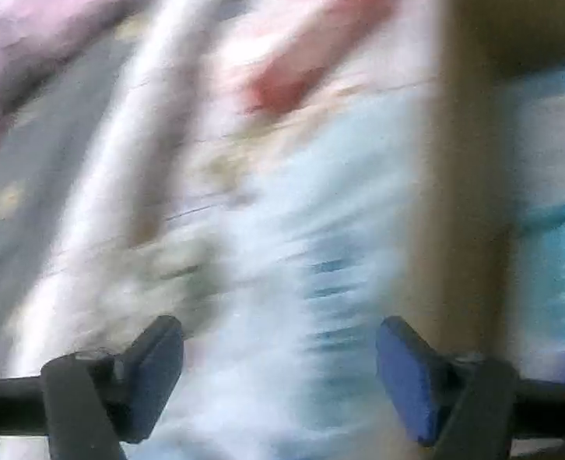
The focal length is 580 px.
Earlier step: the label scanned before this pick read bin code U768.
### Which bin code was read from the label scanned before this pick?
The bin code read from the label was U768.

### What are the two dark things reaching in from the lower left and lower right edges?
Gripper fingers

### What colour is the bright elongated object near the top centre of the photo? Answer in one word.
Red

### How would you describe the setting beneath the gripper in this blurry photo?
A cluttered pile of packaged items

### What is the depth value of the bag seen at (323, 231), in millimeters? A rough figure will do. Number only.
283

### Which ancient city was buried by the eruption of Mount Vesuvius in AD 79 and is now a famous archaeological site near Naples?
The city of Pompeii was buried by the eruption of Mount Vesuvius.

